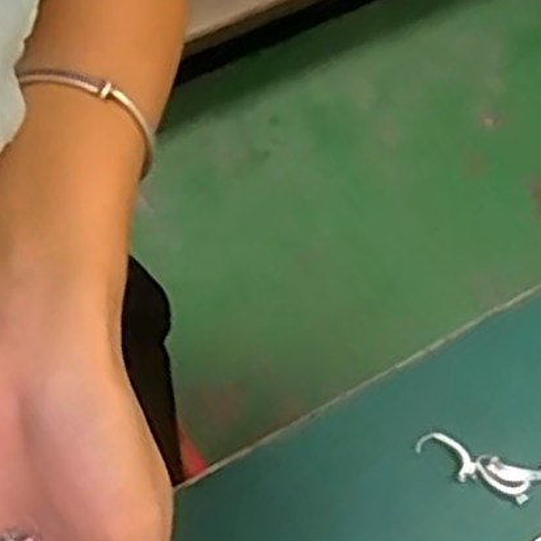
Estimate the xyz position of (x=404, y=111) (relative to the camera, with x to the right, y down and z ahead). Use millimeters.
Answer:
(178, -212, 1258)

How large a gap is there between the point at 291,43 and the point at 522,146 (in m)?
0.341

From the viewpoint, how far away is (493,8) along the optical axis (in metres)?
1.338

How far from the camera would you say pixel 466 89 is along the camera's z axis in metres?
1.282

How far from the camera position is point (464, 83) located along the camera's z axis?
128.5 centimetres

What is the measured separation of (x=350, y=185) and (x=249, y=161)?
0.137 m

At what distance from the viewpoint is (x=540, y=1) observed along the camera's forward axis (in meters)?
1.341

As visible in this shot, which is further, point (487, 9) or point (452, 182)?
point (487, 9)

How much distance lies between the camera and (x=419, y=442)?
0.347 meters

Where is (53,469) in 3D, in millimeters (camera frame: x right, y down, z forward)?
(-61, 56, 265)

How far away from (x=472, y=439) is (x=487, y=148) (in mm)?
950

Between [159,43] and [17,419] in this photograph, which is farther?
[159,43]

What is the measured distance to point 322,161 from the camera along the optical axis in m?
1.215

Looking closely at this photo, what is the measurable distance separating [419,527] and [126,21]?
0.691 feet

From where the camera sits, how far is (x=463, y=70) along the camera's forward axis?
1.292 m

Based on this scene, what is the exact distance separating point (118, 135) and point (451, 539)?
18.1 centimetres

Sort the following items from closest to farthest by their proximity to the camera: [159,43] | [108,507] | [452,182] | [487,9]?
1. [108,507]
2. [159,43]
3. [452,182]
4. [487,9]

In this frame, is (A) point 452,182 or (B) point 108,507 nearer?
(B) point 108,507

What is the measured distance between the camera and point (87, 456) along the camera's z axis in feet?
0.857

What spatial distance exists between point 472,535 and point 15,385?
167mm

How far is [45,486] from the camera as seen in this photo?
0.269 m

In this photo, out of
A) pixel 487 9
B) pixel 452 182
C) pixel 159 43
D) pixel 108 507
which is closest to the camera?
pixel 108 507

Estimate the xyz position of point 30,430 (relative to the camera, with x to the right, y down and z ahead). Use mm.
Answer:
(-69, 45, 269)
